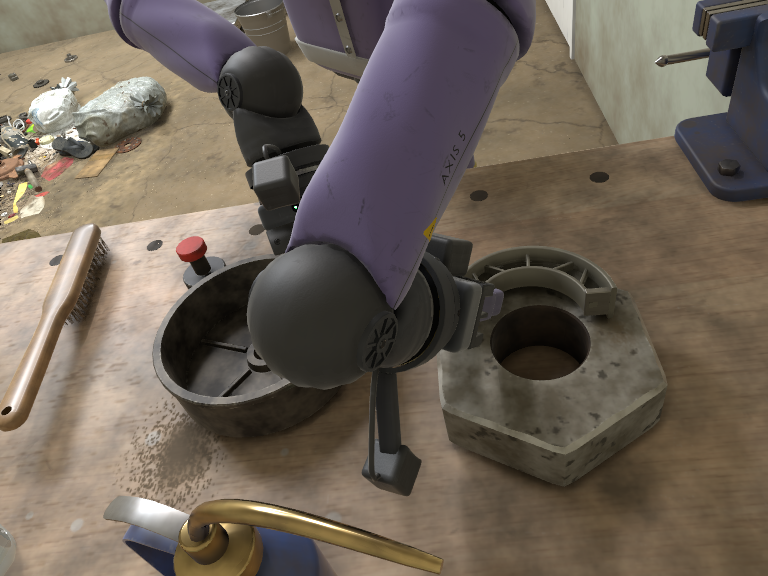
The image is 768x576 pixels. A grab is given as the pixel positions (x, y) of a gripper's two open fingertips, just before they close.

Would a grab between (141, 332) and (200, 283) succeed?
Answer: No

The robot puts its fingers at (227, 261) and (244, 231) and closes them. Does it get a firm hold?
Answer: No

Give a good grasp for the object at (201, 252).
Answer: [[179, 280], [225, 257]]

